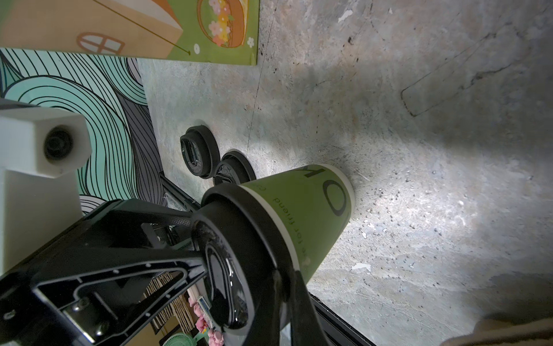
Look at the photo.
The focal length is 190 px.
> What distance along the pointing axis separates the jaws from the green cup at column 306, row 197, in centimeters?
4.4 centimeters
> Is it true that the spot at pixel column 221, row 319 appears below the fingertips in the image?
yes
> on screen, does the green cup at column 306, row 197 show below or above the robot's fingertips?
above
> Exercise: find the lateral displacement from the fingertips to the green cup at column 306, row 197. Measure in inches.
right 0.6 inches
